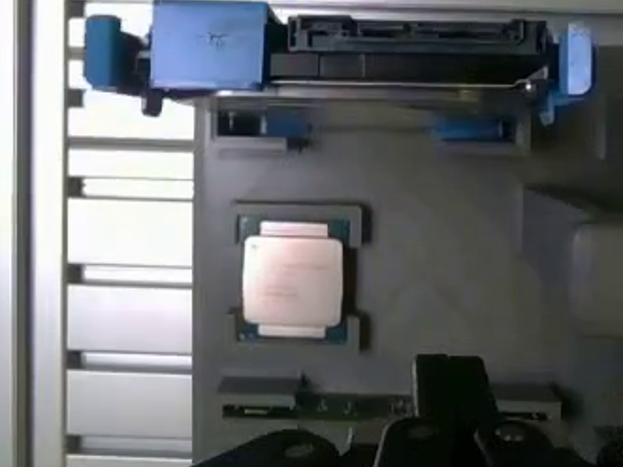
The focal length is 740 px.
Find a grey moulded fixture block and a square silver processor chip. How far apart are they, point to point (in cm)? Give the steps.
Grey moulded fixture block: pixel (445, 279), depth: about 32.5 cm
Square silver processor chip: pixel (296, 279), depth: about 31.2 cm
Offset across the image: about 6.4 cm
Depth offset = 32.5 - 31.2 = 1.3 cm
Distance = sqrt(offset across the image^2 + depth offset^2) = sqrt(6.4^2 + 1.3^2) = 6.5 cm
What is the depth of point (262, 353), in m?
0.33
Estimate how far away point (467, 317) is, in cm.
32.5
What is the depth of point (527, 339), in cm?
32.4
